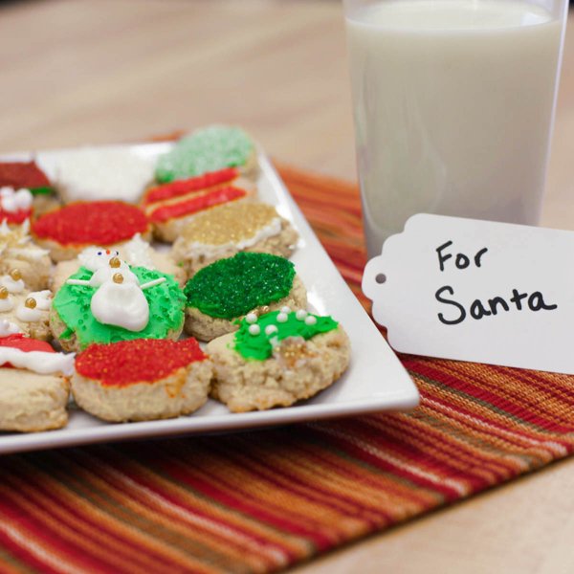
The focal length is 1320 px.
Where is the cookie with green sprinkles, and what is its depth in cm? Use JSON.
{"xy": [277, 359], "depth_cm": 43.1}
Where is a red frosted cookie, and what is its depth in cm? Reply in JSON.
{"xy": [142, 379], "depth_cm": 41.9}
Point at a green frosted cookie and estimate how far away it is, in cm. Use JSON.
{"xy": [206, 153], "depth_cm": 63.2}
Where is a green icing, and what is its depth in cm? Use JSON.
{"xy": [102, 333], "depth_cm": 46.0}
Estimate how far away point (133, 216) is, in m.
0.570
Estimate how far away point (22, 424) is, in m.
0.419
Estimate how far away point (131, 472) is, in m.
0.422
